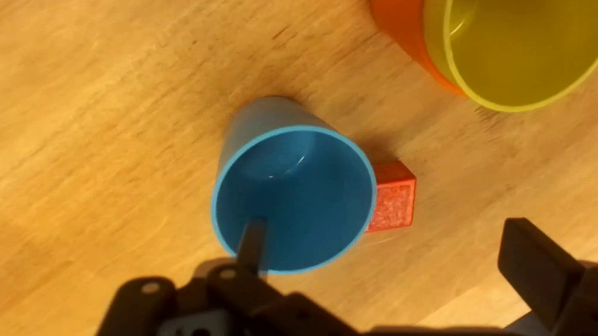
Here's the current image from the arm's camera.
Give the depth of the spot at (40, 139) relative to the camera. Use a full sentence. The spot at (40, 139) has a depth from the camera of 24.5 cm.
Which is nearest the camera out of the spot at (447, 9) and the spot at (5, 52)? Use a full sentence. Between the spot at (447, 9) and the spot at (5, 52), the one that comes first in depth is the spot at (447, 9).
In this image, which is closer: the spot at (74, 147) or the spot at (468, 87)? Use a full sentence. Looking at the spot at (74, 147) and the spot at (468, 87), the camera sits closer to the spot at (468, 87).
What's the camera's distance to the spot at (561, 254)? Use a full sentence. Relative to the camera, the spot at (561, 254) sits at a depth of 12.7 cm.
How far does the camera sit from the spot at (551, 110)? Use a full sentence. The depth of the spot at (551, 110) is 30.8 cm.
